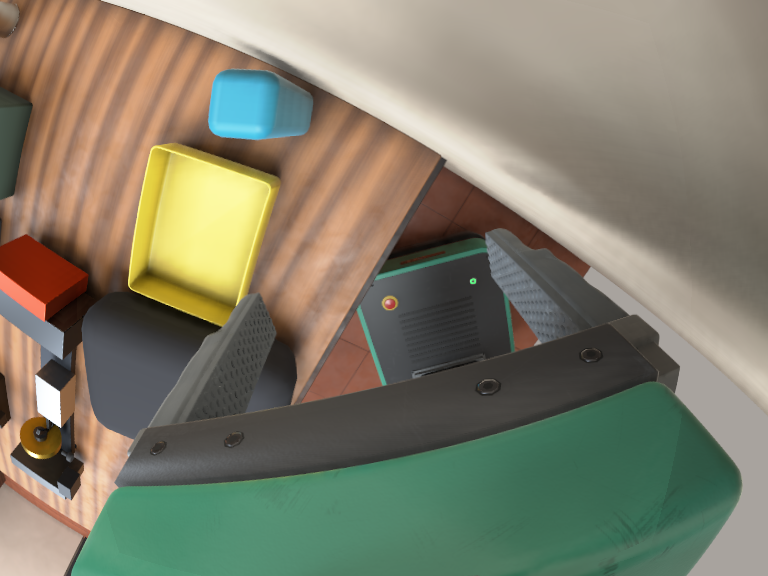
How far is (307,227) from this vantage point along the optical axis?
0.54 meters

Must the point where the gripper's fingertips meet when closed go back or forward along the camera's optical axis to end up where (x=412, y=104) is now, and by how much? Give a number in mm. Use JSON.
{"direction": "back", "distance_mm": 28}

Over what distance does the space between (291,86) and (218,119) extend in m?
0.09

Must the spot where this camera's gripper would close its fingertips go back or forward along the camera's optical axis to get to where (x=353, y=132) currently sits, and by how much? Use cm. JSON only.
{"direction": "forward", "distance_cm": 30.6}

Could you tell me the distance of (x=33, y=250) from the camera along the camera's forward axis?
47.8 cm

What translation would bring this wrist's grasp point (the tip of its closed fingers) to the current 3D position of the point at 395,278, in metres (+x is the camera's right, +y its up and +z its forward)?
(0.037, 0.026, 0.957)

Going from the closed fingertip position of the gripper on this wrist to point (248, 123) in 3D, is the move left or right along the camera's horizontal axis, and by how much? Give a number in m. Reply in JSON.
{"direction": "left", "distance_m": 0.105}

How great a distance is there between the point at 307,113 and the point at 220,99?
17.9cm

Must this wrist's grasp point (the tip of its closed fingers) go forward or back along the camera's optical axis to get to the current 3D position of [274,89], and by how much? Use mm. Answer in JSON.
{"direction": "forward", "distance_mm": 91}

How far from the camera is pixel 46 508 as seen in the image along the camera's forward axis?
2.15 meters

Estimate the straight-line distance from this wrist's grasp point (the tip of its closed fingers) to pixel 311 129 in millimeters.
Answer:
379

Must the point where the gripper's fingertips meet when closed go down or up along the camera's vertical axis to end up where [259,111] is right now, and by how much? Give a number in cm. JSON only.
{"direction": "up", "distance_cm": 13.9}

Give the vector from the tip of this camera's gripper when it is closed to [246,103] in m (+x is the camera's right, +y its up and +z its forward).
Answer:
(-0.106, 0.145, 0.089)

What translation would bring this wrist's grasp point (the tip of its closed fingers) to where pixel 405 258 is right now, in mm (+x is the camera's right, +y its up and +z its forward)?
(70, 89, 1014)

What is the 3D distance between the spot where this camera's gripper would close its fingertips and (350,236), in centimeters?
37.2

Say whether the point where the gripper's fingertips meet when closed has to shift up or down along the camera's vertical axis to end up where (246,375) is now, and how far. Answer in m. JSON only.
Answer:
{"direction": "down", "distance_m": 0.036}

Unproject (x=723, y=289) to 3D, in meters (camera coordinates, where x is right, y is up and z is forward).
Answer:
(0.089, 0.000, 0.076)

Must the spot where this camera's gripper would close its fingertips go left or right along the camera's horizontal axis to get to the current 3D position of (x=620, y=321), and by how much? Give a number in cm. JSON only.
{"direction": "right", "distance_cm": 6.3}

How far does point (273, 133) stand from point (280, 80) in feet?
0.15

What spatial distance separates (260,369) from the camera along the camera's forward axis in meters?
0.16
